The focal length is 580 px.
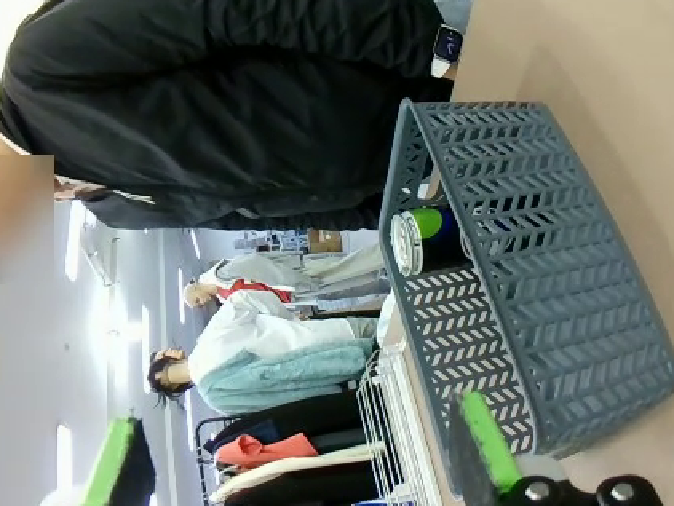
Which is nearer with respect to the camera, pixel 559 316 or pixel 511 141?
pixel 559 316

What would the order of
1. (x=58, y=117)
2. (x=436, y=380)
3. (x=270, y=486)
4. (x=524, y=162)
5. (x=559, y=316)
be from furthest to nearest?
1. (x=270, y=486)
2. (x=58, y=117)
3. (x=436, y=380)
4. (x=524, y=162)
5. (x=559, y=316)

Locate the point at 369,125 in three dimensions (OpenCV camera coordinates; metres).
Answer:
(0.048, -0.182, 0.811)

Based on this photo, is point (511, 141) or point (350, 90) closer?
point (511, 141)

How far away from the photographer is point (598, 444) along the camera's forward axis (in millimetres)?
492

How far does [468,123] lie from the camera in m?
0.476

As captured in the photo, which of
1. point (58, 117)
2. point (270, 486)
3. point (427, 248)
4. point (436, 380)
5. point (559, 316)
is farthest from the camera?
point (270, 486)

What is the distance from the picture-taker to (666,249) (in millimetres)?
373

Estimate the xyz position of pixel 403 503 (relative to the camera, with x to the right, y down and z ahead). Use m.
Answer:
(0.136, 0.507, 1.091)

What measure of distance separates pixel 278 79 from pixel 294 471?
3.475 feet

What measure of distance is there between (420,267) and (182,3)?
0.439 m

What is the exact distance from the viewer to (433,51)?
752 mm

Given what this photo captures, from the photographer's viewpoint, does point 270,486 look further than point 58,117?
Yes

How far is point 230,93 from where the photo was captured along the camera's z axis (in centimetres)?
75.0

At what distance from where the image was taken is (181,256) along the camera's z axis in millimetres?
4994

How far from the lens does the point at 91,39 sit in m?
0.667

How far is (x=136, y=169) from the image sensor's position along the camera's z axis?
2.510 ft

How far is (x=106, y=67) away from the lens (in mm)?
688

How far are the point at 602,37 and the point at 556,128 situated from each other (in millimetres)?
103

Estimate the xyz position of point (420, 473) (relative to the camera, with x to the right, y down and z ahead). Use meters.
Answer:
(0.161, 0.421, 1.044)

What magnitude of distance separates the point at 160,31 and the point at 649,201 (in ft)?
1.949

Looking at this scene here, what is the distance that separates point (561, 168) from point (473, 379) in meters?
0.216

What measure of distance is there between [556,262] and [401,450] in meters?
0.814
